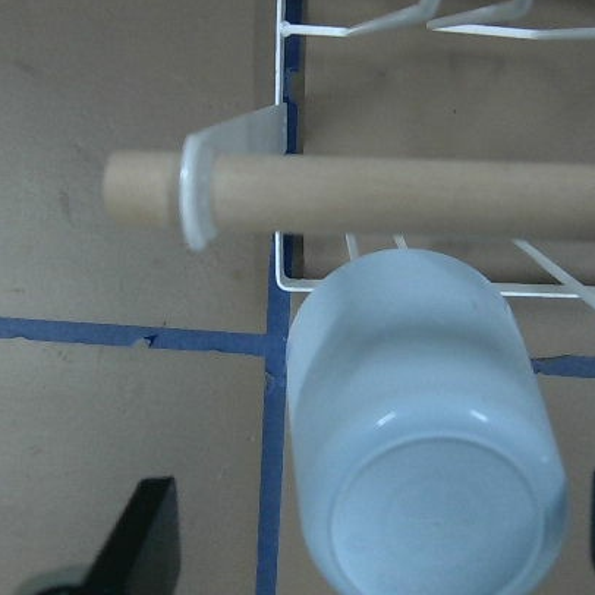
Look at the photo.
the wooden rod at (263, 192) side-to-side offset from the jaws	left: 2.3 cm
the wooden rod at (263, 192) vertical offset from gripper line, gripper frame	up: 7.1 cm
